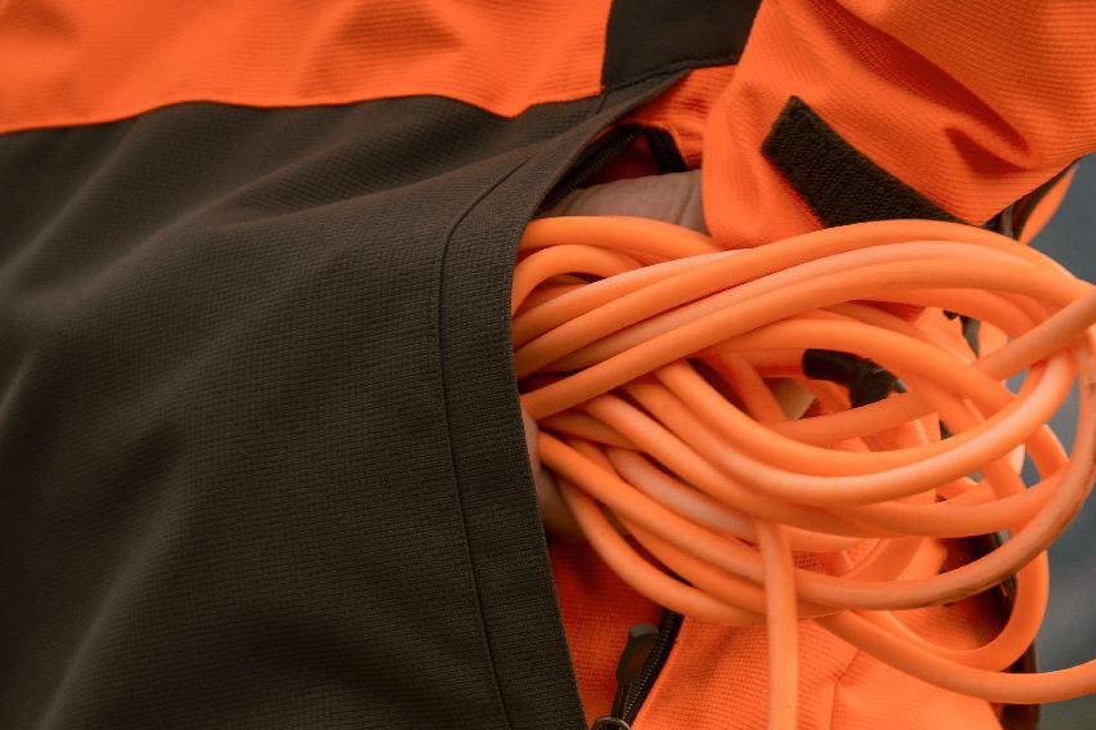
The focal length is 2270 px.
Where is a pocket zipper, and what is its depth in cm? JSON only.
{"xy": [633, 685], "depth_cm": 72.9}
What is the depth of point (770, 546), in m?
0.667
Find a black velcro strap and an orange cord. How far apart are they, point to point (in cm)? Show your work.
Black velcro strap: at (839, 173), depth ≈ 67.3 cm
Orange cord: at (837, 467), depth ≈ 65.5 cm
Offset across the image ≈ 8.8 cm
Depth offset = 67.3 − 65.5 = 1.8 cm
Distance = √(offset across the image² + depth offset²) = √(8.8² + 1.8²) = 9.0 cm
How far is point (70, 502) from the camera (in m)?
0.748
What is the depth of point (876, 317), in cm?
67.1
